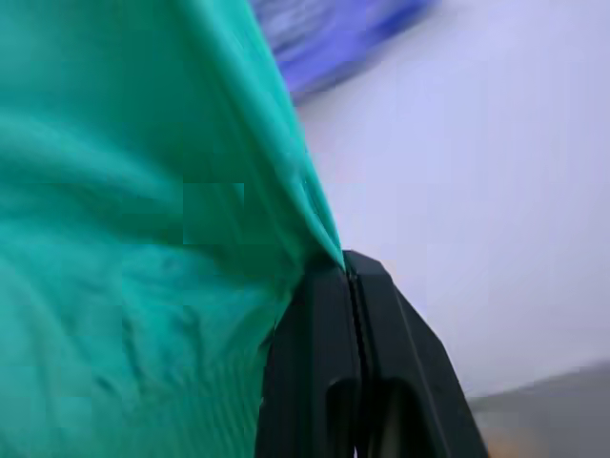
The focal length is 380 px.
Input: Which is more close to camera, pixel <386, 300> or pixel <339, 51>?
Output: pixel <386, 300>
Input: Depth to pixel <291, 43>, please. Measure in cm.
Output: approx. 35.1 centimeters
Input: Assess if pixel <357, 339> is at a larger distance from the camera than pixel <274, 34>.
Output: no
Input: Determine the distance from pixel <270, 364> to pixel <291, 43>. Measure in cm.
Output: approx. 34.8 centimeters
